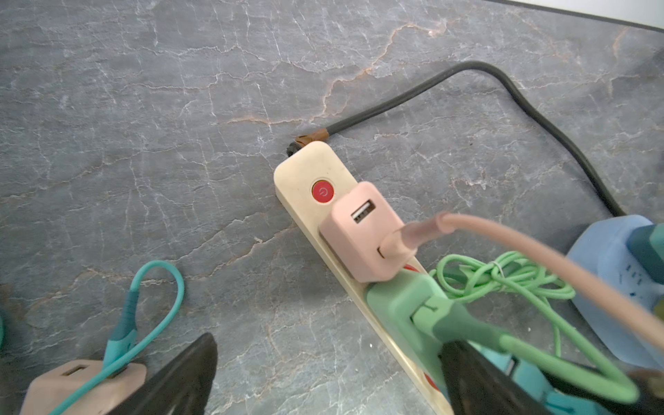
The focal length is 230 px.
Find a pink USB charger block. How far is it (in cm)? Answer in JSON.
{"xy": [363, 219], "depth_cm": 10.4}
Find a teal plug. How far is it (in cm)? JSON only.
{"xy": [121, 342], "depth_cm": 12.0}
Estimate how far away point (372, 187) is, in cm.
10.8
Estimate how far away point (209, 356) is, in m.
0.089
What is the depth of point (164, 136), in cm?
17.3
